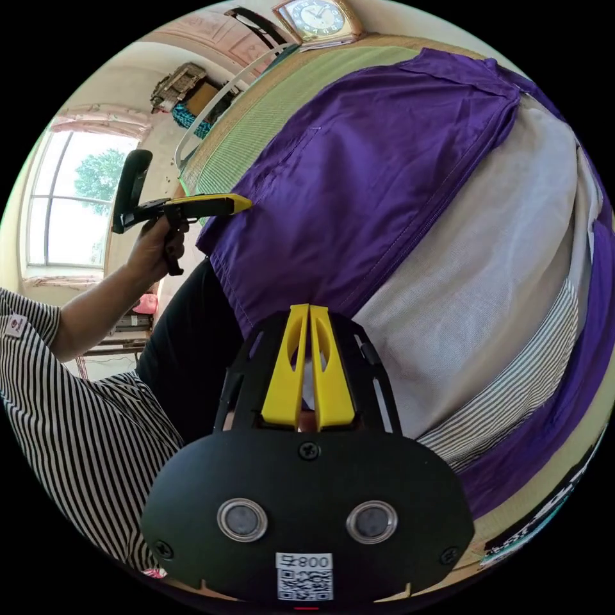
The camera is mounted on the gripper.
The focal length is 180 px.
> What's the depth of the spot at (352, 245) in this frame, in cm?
16.2
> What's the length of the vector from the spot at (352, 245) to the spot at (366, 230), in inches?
0.8
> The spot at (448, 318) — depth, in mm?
115
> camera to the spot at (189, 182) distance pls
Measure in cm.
45.3
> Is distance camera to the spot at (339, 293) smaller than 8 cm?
No
